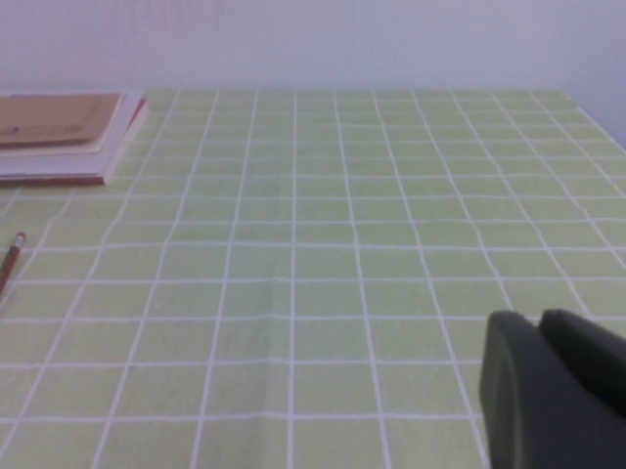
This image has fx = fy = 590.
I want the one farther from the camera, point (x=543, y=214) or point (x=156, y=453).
point (x=543, y=214)
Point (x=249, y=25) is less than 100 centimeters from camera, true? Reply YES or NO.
YES
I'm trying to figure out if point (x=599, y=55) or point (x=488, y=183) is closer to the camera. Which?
point (x=488, y=183)
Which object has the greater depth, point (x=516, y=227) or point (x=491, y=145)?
point (x=491, y=145)
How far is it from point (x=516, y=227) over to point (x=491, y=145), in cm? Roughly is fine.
16
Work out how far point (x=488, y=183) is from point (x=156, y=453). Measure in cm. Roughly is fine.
38
